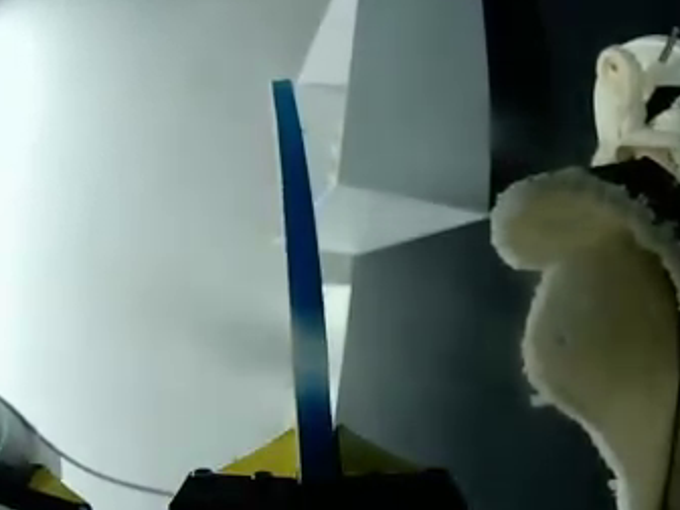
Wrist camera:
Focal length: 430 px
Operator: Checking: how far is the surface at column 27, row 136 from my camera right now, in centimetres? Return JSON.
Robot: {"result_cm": 130.8}
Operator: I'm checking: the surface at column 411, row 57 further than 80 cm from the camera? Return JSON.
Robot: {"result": false}
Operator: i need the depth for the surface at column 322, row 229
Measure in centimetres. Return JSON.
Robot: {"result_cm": 50.1}
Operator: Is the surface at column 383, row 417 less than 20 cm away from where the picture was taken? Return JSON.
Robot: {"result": false}
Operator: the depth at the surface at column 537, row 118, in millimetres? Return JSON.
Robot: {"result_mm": 305}
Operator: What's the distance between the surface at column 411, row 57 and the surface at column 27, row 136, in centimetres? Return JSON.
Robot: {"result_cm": 162.9}
